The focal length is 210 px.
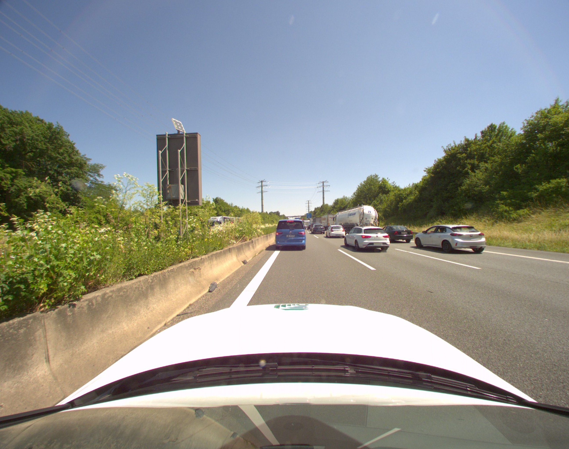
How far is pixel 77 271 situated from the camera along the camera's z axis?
7.43 ft

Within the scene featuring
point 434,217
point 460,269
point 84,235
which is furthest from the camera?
point 434,217

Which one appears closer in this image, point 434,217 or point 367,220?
point 367,220

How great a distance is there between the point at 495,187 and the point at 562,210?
26.0 ft

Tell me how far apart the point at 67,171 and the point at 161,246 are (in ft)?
169

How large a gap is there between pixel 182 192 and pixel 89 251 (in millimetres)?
3751

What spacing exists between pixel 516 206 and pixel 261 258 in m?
24.4

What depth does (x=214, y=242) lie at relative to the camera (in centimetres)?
654

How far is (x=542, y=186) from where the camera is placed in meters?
18.4

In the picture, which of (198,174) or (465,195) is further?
(465,195)

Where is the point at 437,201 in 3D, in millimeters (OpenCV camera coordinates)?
(21166, -3076, 30228)

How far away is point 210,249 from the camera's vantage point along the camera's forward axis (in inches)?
223

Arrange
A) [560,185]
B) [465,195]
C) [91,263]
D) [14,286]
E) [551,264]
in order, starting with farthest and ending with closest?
1. [465,195]
2. [560,185]
3. [551,264]
4. [91,263]
5. [14,286]

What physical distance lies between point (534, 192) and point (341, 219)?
20104mm

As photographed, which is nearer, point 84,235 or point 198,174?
point 84,235

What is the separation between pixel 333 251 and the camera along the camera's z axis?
1216cm

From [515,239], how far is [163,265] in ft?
63.6

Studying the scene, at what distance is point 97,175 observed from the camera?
53.1m

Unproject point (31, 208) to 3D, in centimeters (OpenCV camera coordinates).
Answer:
(-3943, -224, 3263)

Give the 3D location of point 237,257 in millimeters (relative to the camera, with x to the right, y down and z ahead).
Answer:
(-1889, 1251, 7948)

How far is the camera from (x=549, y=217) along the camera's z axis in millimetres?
16160

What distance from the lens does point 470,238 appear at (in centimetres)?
1048

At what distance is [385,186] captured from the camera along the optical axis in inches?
2269
